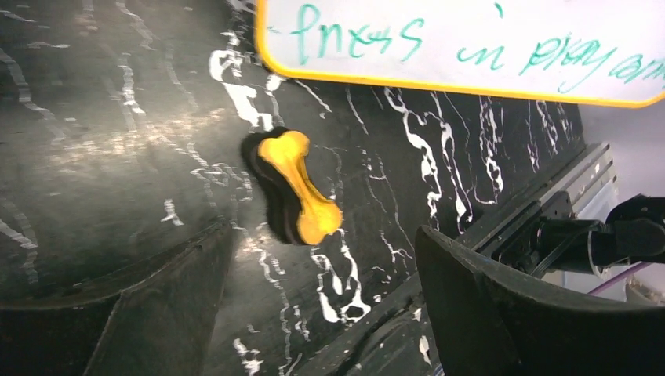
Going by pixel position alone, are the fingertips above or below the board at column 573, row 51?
Below
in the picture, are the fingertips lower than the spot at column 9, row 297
No
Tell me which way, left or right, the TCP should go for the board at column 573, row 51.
Right
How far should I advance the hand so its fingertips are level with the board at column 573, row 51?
0.159 meters
